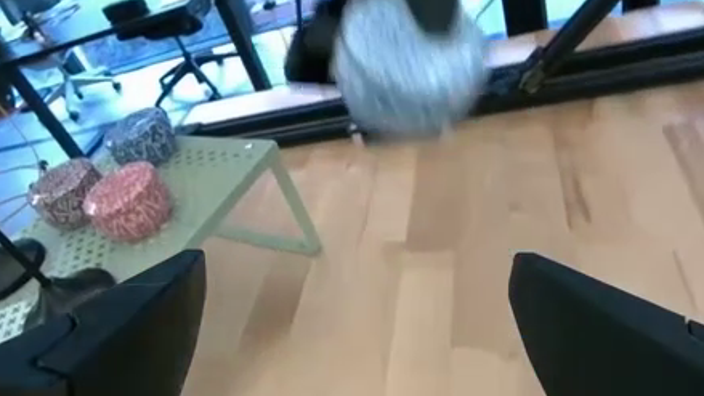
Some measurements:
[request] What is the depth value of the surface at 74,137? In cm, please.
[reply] Approx. 335.1 centimetres
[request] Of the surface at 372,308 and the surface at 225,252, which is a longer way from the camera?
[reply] The surface at 225,252
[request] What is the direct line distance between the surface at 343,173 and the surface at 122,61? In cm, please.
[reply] Approx. 374.8 centimetres
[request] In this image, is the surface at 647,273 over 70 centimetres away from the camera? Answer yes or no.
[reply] No
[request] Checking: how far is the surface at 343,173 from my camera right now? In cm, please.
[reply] Approx. 62.2 centimetres
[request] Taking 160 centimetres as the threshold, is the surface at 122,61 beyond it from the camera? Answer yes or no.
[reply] Yes
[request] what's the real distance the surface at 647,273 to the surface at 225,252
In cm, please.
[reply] Approx. 40.0 centimetres
